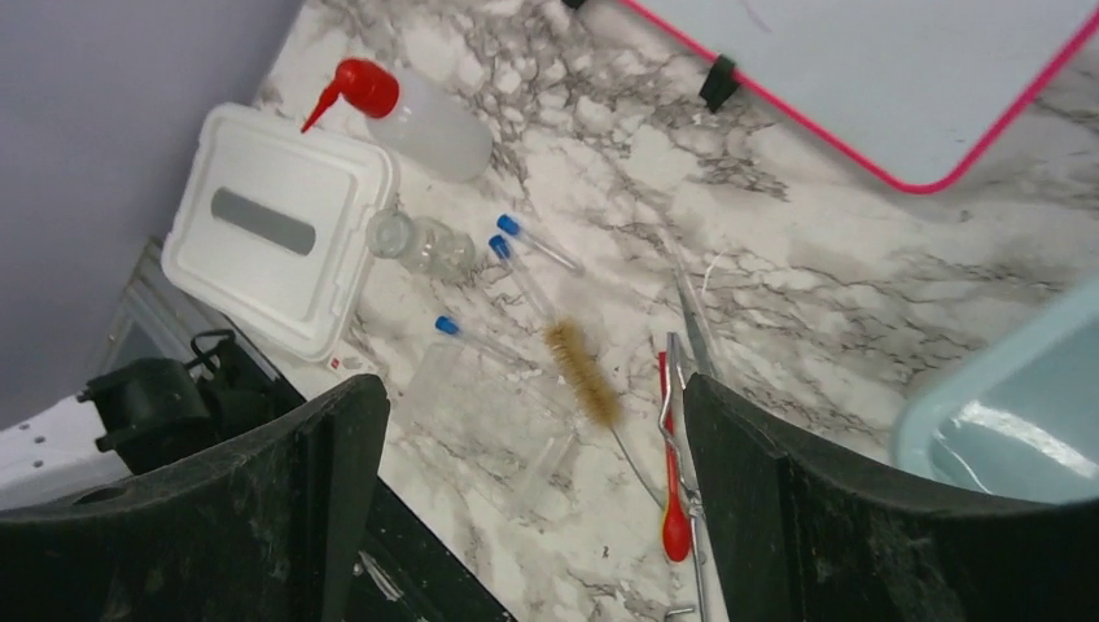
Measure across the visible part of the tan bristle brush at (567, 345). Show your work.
True span ≈ 15.7 cm
Edges: (518, 257), (612, 425)
Apparent span = √((612 − 518)² + (425 − 257)²) = 193 px
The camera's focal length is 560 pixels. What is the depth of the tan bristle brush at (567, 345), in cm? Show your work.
Depth = focal length × true span ÷ apparent span = 560 × 15.7 ÷ 193 = 45.6 cm
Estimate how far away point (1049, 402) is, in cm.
31.5
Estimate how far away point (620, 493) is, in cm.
41.5
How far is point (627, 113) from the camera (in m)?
0.441
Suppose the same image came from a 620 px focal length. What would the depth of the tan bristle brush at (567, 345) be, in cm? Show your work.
Depth = focal length × true span ÷ apparent span = 620 × 15.7 ÷ 193 = 50.4 cm
